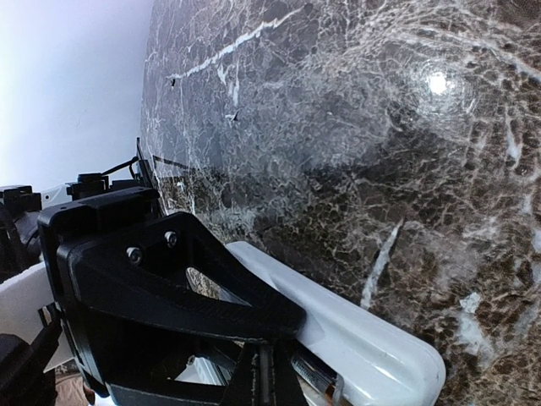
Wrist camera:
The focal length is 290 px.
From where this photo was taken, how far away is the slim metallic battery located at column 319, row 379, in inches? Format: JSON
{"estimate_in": 3.8}
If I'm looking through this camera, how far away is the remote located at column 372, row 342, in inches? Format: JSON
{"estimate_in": 3.0}
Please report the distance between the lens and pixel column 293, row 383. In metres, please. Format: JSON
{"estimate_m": 0.065}
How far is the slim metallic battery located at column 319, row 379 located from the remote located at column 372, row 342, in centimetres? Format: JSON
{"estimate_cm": 3.3}
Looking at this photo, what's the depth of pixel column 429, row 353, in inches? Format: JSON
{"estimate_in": 2.6}
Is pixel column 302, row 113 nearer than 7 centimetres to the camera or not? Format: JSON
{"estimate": false}
